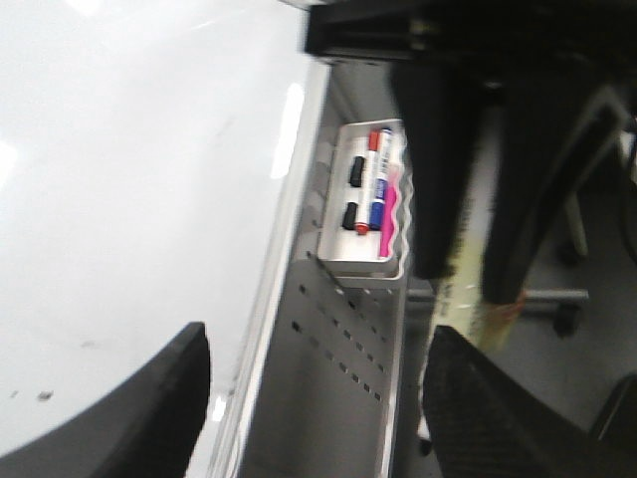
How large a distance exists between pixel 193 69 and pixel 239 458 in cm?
30.7

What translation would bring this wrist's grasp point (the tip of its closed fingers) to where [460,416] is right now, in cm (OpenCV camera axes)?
(2.6, 0.3, -2.7)

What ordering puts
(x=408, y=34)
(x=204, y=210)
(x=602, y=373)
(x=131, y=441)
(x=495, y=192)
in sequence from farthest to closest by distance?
(x=602, y=373) > (x=204, y=210) > (x=408, y=34) > (x=495, y=192) > (x=131, y=441)

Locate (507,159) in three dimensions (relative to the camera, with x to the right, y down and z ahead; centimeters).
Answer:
(5.3, -1.7, 13.9)

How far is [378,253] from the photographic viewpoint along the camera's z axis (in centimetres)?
53.3

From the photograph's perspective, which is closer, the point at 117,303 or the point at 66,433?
the point at 66,433

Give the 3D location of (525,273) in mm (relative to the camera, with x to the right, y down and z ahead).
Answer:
(67, 18, 160)

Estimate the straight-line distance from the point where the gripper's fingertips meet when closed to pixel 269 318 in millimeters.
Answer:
237

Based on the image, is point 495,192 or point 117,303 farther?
point 117,303

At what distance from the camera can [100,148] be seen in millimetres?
363

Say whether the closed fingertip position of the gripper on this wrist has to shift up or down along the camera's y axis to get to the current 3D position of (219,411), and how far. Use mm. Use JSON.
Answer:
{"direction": "down", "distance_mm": 90}

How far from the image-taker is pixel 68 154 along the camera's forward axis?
1.160 ft

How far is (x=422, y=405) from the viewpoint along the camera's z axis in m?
0.111

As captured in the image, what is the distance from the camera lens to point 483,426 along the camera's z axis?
0.080m

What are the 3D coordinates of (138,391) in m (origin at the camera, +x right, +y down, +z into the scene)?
(-0.029, 0.028, 0.080)

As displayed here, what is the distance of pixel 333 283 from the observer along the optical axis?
1.893 feet

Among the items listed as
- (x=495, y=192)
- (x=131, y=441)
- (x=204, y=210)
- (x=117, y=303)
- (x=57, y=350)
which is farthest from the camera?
(x=204, y=210)

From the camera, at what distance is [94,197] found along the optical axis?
34.6cm

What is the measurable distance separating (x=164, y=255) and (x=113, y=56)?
177 mm

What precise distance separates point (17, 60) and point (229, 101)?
158 millimetres

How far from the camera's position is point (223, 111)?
0.417 metres

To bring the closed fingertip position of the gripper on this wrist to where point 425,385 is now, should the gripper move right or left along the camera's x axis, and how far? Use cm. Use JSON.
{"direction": "right", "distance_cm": 2.4}

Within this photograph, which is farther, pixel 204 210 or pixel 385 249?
pixel 385 249

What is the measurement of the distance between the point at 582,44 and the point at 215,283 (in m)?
0.281

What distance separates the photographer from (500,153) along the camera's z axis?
143 millimetres

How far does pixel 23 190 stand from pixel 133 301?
0.346 feet

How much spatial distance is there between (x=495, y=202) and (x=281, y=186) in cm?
27.1
